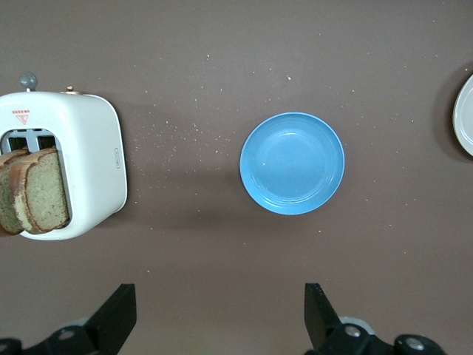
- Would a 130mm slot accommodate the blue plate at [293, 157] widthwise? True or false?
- false
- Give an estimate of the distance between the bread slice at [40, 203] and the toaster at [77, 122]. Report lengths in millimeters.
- 125mm
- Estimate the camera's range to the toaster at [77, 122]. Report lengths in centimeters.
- 41.4cm
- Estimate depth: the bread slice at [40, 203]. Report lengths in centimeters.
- 37.2cm
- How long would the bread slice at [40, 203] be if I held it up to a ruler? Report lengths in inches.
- 4.1in
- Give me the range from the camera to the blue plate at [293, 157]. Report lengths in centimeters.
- 55.7cm
